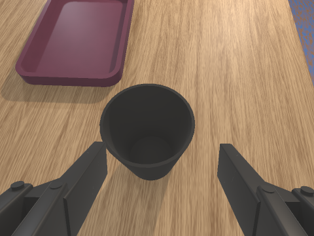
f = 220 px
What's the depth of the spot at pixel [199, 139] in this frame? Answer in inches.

I'd estimate 12.1 in.

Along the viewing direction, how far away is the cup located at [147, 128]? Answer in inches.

Maybe 11.4 in.

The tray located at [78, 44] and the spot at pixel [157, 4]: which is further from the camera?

I think the spot at pixel [157, 4].

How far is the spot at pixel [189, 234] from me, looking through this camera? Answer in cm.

Around 24.8 cm.

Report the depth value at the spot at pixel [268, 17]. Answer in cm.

It's roughly 43.7 cm from the lens.

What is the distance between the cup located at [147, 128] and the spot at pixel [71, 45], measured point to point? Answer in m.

About 0.233 m, straight-line.

